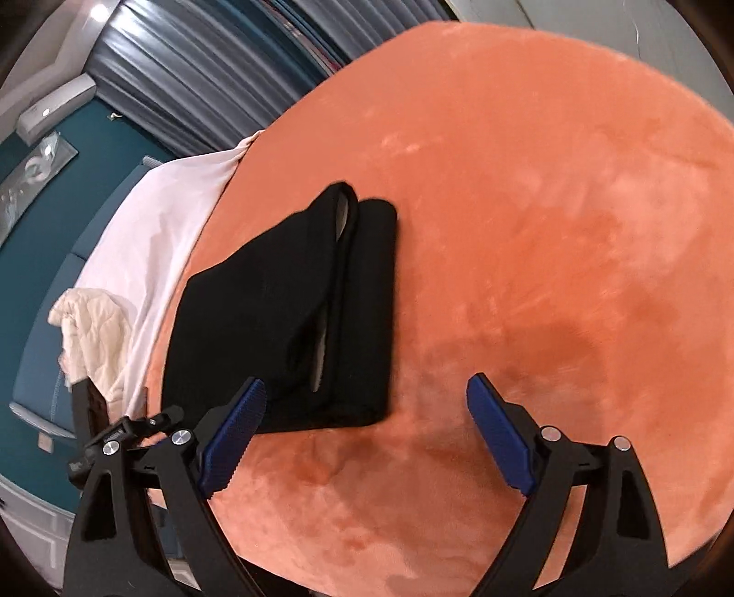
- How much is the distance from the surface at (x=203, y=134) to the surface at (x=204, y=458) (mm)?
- Estimated: 2528 mm.
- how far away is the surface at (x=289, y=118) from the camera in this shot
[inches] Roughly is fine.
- I'd say 40 in.
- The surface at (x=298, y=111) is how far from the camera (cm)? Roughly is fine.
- Somewhere near 100 cm.
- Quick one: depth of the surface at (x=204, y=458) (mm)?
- Maybe 61 mm.
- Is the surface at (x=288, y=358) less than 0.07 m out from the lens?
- No.
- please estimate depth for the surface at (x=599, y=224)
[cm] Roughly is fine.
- The depth is 11 cm.
